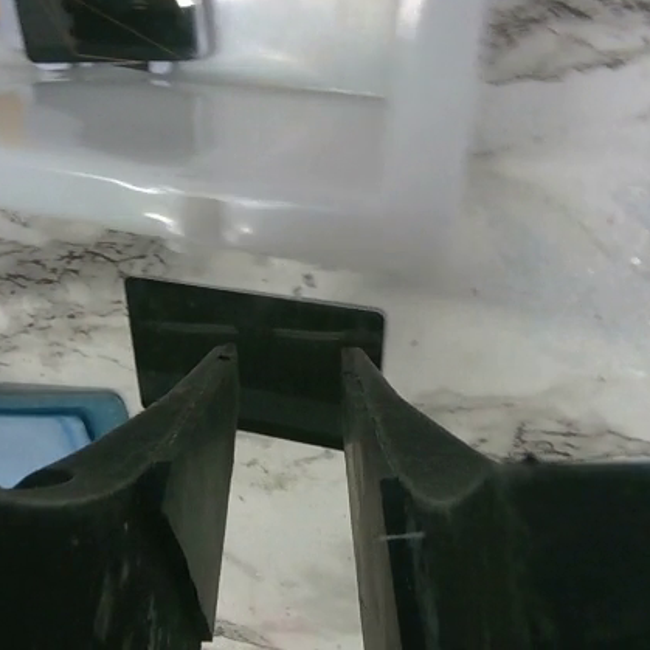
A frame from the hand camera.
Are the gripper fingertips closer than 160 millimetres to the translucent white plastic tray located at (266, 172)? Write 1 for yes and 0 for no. 1
